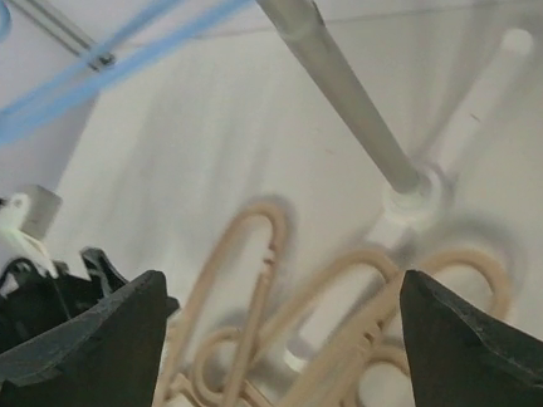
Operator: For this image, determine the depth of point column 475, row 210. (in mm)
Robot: about 466 millimeters
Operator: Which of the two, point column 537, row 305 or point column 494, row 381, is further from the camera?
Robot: point column 537, row 305
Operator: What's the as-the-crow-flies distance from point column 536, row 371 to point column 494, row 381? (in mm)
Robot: about 6 millimeters
